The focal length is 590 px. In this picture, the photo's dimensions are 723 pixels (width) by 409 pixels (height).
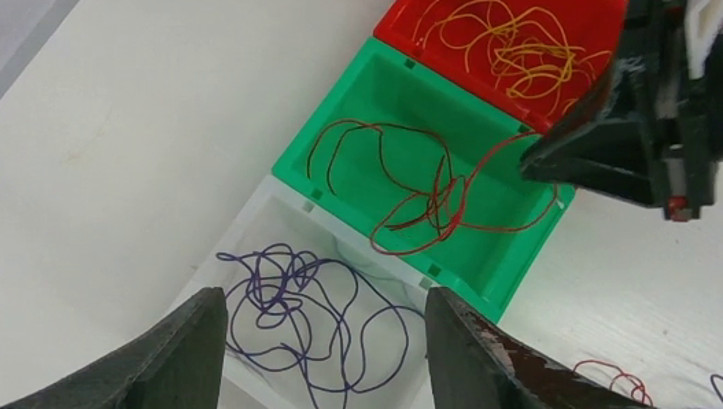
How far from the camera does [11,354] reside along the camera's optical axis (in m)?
0.43

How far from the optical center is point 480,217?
1.501 ft

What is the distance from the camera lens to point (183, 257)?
44.9cm

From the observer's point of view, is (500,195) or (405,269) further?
(500,195)

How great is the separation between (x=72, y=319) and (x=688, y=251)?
18.43 inches

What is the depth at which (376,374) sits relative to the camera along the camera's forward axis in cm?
42.4

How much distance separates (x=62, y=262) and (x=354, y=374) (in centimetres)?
24.1

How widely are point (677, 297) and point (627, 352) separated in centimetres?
5.7

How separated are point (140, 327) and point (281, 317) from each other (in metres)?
0.11

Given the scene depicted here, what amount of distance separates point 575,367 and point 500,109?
0.635 ft

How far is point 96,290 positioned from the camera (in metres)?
0.44

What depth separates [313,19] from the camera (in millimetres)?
508

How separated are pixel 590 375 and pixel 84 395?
0.42m

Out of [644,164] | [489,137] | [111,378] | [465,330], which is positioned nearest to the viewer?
[111,378]

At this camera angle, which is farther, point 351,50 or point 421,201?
point 351,50

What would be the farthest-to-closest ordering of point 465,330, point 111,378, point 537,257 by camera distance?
point 537,257 → point 465,330 → point 111,378

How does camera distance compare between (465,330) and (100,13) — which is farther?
(100,13)

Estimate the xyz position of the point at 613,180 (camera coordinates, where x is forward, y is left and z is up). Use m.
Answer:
(0.319, -0.133, 0.012)

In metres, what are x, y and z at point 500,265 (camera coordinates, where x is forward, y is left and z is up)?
(0.406, -0.093, -0.042)

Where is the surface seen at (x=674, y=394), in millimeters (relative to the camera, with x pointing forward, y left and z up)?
(427, -222, -136)

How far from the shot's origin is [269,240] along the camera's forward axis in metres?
0.45

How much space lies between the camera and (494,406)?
0.09 m

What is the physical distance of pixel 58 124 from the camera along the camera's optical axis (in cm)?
47.8
